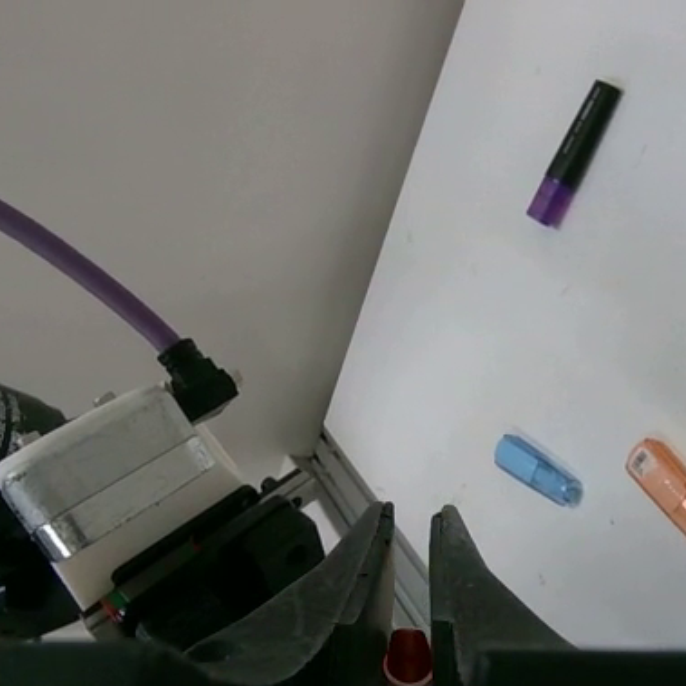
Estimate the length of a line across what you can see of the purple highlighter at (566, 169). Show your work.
Physical size ≈ 10.4 cm
Endpoints: (540, 223), (609, 86)
Apparent size = √((609 − 540)² + (223 − 86)²) = 153 px
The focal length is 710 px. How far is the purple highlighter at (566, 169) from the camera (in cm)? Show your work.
Distance from the camera = focal length × physical size ÷ apparent size = 710 × 10.4 ÷ 153 = 48.3 cm
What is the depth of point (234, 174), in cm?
71.0
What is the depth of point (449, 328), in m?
0.64
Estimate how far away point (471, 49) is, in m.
0.66
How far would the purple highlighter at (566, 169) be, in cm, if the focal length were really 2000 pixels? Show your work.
Distance from the camera = focal length × physical size ÷ apparent size = 2000 × 10.4 ÷ 153 = 135.9 cm
